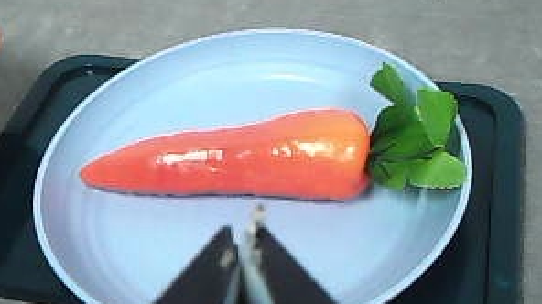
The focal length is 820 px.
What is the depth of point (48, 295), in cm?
36.7
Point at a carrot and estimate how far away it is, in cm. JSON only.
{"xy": [227, 160], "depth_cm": 37.4}
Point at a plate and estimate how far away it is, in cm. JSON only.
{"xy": [140, 249], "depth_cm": 37.5}
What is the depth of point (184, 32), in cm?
51.2
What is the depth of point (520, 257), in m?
0.356
